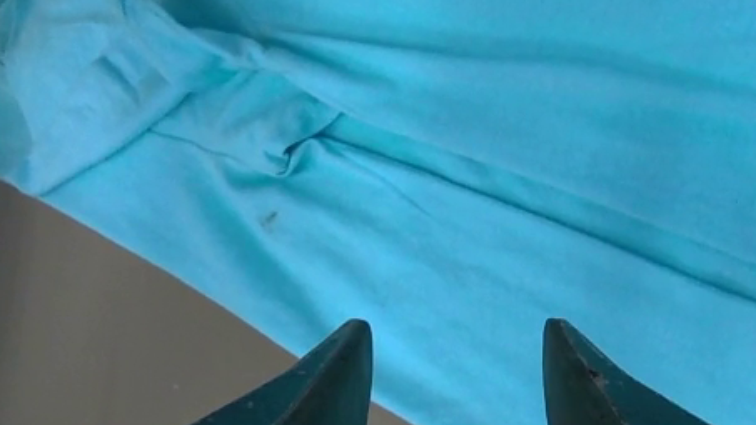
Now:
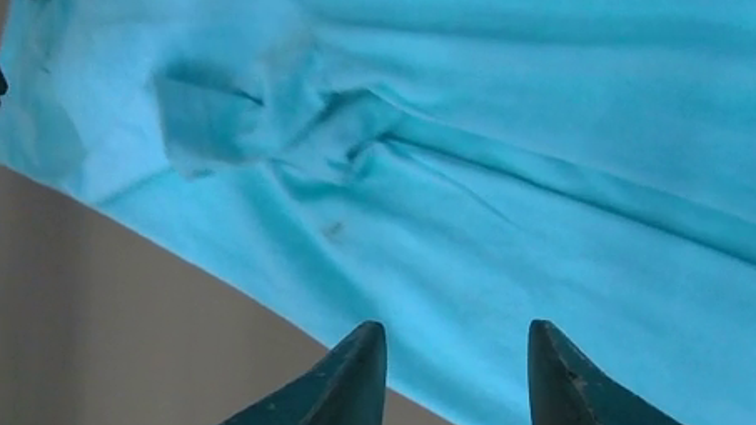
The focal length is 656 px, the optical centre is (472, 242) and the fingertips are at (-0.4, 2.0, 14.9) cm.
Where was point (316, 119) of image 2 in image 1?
[257, 116]
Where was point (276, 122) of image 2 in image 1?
[219, 117]
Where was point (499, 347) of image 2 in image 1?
[416, 328]
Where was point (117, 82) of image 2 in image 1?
[69, 76]
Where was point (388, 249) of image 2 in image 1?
[317, 237]
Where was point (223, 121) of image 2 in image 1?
[168, 113]
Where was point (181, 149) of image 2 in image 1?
[125, 137]
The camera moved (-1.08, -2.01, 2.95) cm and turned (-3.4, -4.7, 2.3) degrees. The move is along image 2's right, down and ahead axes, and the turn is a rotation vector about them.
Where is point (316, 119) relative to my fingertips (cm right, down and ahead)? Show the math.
Same point in image 1: (257, 116)
Lens distortion: small
Without the rotation = (257, 116) rotated by (3.4, 4.7, -2.3) degrees = (307, 86)
Shift in y = 86 - 119 = -33 px
Pixels from centre = 86 - 242 = -156 px
Depth = (focal length * move down - pixels from centre * move ahead) / shift = (656 * (-2.01) - (-156) * 2.95) / (-33) = (-1318.56 - (-460.2)) / (-33) = -858.36 / (-33) = 26.0 cm
Right of the camera = (x - centre x) * depth / focal length = (316 - 472) * 26.0 / 656 = -6.2 cm
Down from the camera = (y - centre y) * depth / focal length = (119 - 242) * 26.0 / 656 = -4.9 cm
From the fingertips = (right, down, depth) - fingertips = (-6.2, -4.9, 26.0) - (-0.4, 2.0, 14.9) = (-5.8, -6.9, 11.1) cm
Would closing now pinch that exact spot? no
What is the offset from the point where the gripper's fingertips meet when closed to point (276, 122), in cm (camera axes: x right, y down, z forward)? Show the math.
Same point in image 1: (219, 117)
Lens distortion: small
Without the rotation = (219, 117) rotated by (3.4, 4.7, -2.3) degrees = (271, 89)
Shift in y = 89 - 122 = -33 px
Pixels from centre = 89 - 242 = -153 px
Depth = (focal length * move down - pixels from centre * move ahead) / shift = (656 * (-2.01) - (-153) * 2.95) / (-33) = (-1318.56 - (-451.35)) / (-33) = -867.21 / (-33) = 26.3 cm
Right of the camera = (x - centre x) * depth / focal length = (276 - 472) * 26.3 / 656 = -7.9 cm
Down from the camera = (y - centre y) * depth / focal length = (122 - 242) * 26.3 / 656 = -4.8 cm
From the fingertips = (right, down, depth) - fingertips = (-7.9, -4.8, 26.3) - (-0.4, 2.0, 14.9) = (-7.5, -6.8, 11.4) cm
Would closing now pinch that exact spot? no
